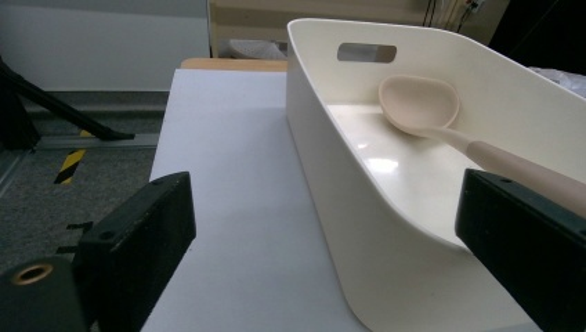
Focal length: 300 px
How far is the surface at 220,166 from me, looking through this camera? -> approx. 25.8 centimetres
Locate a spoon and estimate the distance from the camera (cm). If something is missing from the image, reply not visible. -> 418,104, 33.1 centimetres
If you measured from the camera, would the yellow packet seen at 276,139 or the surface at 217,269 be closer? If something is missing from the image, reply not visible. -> not visible
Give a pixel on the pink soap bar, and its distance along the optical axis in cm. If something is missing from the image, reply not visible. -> not visible
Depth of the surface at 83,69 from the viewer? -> approx. 126.2 centimetres
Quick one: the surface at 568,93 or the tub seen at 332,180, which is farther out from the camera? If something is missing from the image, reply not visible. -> the surface at 568,93
